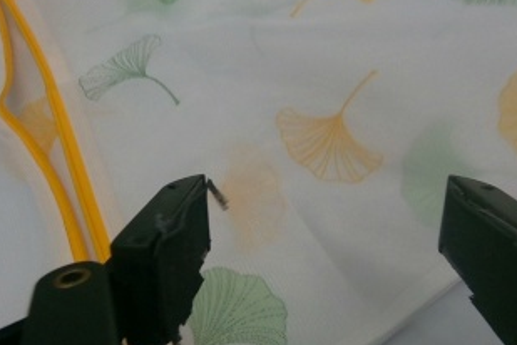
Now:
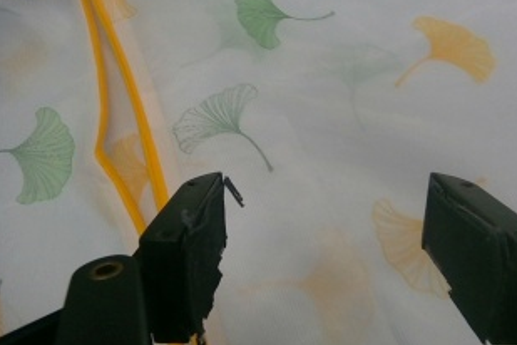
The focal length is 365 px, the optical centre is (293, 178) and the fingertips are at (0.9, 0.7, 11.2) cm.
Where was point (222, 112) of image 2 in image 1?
[129, 64]
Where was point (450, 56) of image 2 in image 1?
out of view
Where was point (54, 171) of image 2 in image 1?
out of view
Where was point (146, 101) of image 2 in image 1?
[54, 66]
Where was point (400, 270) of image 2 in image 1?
[307, 165]
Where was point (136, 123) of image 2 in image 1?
[44, 86]
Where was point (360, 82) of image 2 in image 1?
[258, 19]
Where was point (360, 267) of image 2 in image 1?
[268, 169]
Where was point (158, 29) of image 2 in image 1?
[62, 3]
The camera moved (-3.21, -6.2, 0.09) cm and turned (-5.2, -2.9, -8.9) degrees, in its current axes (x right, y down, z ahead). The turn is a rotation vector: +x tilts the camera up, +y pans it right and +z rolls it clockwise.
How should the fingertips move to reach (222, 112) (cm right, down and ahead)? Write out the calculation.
Same point in image 1: (129, 64)
Lens distortion: small
Corrected for the turn = (129, 64) rotated by (5.2, 2.9, 8.9) degrees = (168, 6)
Shift in y = 6 - 112 = -106 px
Pixels from centre = 6 - 178 = -172 px
Depth = (focal length * move down - pixels from centre * move ahead) / shift = (365 * (-6.2) - (-172) * 0.09) / (-106) = (-2263 - (-15.48)) / (-106) = -2247.52 / (-106) = 21.2 cm
Right of the camera = (x - centre x) * depth / focal length = (222 - 293) * 21.2 / 365 = -4.1 cm
Down from the camera = (y - centre y) * depth / focal length = (112 - 178) * 21.2 / 365 = -3.8 cm
From the fingertips = (right, down, depth) - fingertips = (-4.1, -3.8, 21.2) - (0.9, 0.7, 11.2) = (-5.0, -4.5, 10.0) cm
Would the fingertips close on that exact spot? no
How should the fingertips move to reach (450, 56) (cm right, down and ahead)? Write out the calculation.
Same point in image 1: out of view, so can't triangulate
Estimated depth ≈ 20.9 cm
Right of the camera ≈ 9.1 cm
Down from the camera ≈ -7.1 cm
From the fingertips = (right, down, depth) - fingertips = (9.1, -7.1, 20.9) - (0.9, 0.7, 11.2) = (8.2, -7.8, 9.7) cm
Would the fingertips close on that exact spot? no
